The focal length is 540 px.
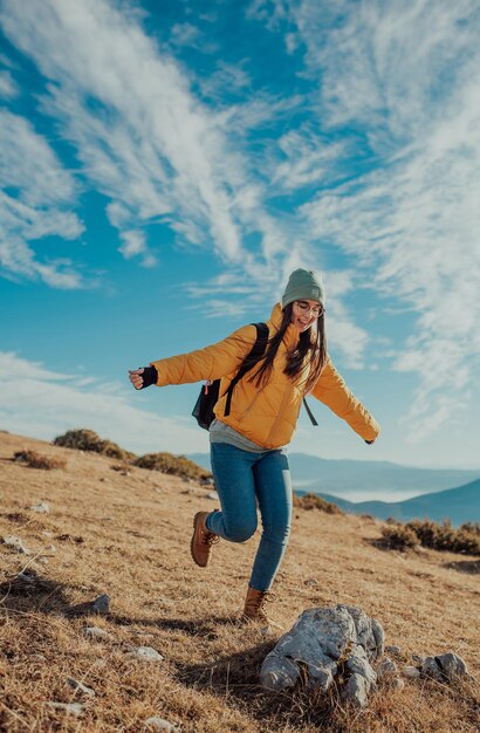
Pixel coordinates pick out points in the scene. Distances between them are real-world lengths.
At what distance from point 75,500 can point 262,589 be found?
217 inches

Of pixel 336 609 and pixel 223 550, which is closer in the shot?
pixel 336 609

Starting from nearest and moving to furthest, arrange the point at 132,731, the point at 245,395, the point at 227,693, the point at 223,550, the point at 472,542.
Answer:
1. the point at 132,731
2. the point at 227,693
3. the point at 245,395
4. the point at 223,550
5. the point at 472,542

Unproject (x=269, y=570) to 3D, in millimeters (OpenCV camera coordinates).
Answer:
(243, 1666, 4398)

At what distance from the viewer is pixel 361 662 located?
3402mm

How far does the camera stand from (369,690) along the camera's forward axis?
3.28m

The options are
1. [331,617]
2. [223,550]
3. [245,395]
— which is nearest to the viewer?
[331,617]

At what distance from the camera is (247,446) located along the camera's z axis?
434 centimetres

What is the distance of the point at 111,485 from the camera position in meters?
12.4

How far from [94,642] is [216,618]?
128 cm

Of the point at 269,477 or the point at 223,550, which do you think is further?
the point at 223,550

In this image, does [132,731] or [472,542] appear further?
[472,542]

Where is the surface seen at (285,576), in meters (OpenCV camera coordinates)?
(0.56, 2.62, 6.73)

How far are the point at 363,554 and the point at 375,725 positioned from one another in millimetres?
7296

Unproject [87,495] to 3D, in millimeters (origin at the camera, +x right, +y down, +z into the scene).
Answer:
(-2808, 2377, 9914)

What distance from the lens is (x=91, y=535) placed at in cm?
670

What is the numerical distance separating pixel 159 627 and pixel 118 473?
1079cm

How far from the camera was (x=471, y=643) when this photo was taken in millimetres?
5098

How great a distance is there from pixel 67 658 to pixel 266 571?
5.87 feet

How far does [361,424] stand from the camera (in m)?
5.16

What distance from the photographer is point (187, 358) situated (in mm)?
4102

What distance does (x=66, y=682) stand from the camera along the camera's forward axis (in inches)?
110

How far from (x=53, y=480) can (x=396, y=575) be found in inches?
263
